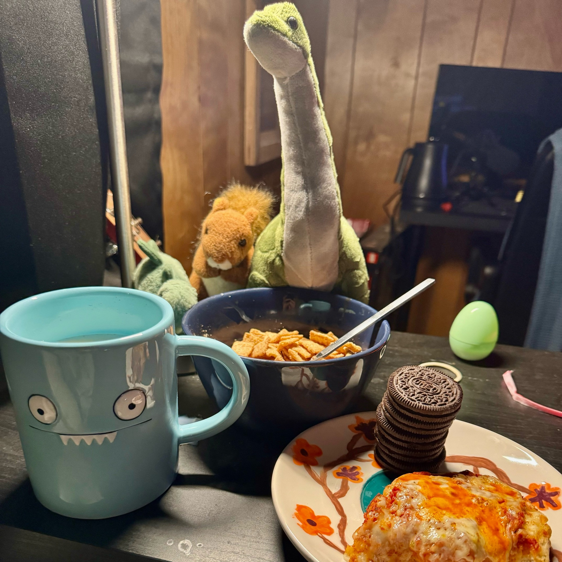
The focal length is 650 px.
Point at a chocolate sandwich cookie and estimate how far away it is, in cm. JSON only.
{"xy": [425, 390], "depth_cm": 39.8}
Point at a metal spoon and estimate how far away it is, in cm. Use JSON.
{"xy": [375, 318], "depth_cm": 46.9}
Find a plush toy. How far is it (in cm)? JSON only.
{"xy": [229, 240], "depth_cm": 52.9}
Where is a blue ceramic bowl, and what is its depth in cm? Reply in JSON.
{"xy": [287, 378], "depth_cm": 41.0}
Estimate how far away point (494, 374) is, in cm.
53.6
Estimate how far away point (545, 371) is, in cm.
54.5
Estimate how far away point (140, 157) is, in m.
0.576
